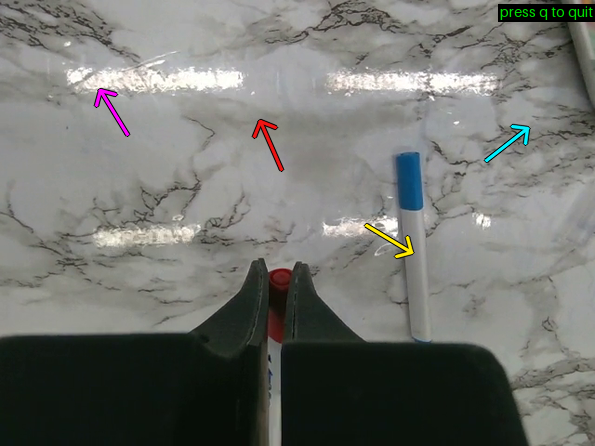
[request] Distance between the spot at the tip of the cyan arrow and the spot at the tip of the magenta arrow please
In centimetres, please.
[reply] approx. 22.6 centimetres
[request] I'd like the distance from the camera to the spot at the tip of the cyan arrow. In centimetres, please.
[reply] approx. 20.4 centimetres
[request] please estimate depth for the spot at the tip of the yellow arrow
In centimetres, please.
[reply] approx. 21.1 centimetres
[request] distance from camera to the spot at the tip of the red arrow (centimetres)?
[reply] approx. 18.5 centimetres
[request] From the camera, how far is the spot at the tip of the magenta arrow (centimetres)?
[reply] approx. 17.2 centimetres
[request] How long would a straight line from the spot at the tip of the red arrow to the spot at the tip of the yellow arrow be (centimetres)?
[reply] approx. 11.1 centimetres
